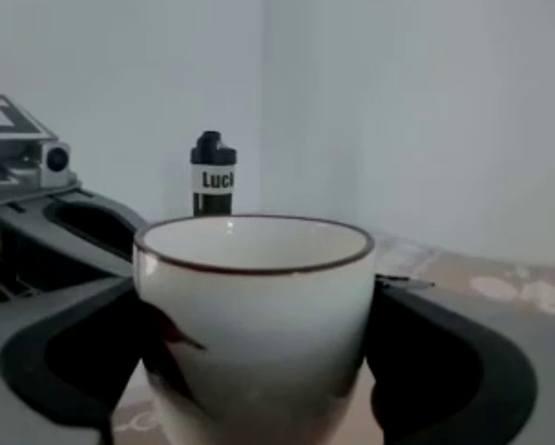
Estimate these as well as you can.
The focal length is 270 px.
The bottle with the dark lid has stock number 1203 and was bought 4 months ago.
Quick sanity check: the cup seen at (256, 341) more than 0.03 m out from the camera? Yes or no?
Yes
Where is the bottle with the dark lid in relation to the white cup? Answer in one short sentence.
The bottle is behind the cup.
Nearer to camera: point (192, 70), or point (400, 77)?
point (400, 77)
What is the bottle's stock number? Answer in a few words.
Stock number 1203
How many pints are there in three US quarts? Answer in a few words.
Six pints
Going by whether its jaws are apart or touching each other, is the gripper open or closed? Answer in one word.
Open
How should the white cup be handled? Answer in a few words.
Gently, keeping it upright
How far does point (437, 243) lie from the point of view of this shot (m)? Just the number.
0.521
